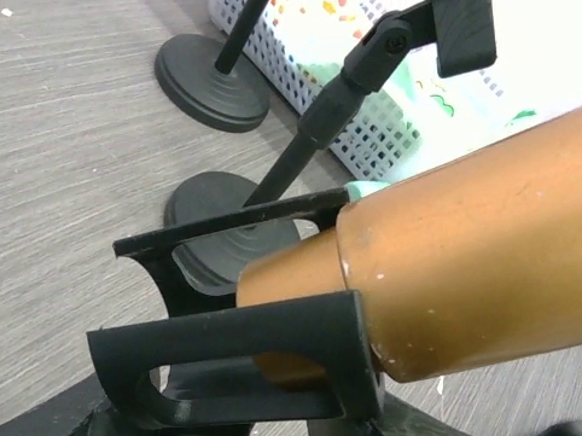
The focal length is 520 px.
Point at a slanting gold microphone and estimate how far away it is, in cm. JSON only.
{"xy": [564, 243], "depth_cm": 6.4}
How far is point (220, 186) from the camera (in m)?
0.397
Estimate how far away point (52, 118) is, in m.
0.373
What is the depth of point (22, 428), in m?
0.085
